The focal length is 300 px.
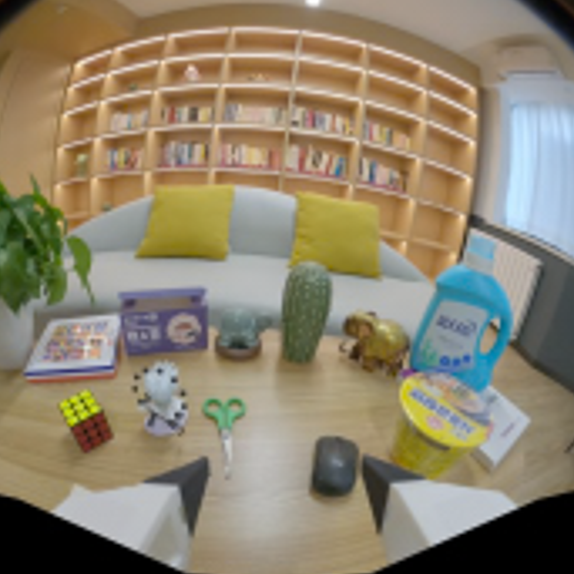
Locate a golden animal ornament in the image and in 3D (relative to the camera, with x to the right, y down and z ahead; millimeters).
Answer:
(374,340), at (166, 99, 532)

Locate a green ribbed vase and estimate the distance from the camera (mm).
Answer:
(307, 310), 501 mm

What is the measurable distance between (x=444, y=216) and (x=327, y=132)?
4.916ft

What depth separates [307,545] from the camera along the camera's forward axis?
0.746 ft

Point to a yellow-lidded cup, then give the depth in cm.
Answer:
(441,417), 30.6 cm

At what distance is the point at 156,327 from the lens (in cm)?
49.8

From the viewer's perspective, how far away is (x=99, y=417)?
295mm

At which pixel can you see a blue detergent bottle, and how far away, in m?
[461,330], 0.459 m

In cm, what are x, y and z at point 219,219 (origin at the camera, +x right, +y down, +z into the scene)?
(-29.3, -30.2, 125.5)

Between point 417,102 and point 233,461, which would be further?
point 417,102

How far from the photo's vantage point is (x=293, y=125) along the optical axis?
7.338 feet

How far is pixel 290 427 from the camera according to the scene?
401mm

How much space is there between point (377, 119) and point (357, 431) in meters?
2.68

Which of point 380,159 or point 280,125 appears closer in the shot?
point 280,125

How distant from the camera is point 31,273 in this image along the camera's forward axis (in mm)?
337

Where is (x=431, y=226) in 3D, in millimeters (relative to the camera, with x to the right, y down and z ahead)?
(1495, -664, 2757)

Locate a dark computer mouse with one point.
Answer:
[333,464]

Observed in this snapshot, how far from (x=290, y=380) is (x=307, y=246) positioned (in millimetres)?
850

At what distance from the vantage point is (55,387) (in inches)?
14.75

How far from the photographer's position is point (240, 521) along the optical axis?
0.25 meters

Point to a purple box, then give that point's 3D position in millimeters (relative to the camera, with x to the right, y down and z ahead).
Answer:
[162, 320], at (-226, 57, 499)

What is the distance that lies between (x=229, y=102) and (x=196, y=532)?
108.54 inches

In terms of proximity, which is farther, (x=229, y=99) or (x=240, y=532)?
(x=229, y=99)
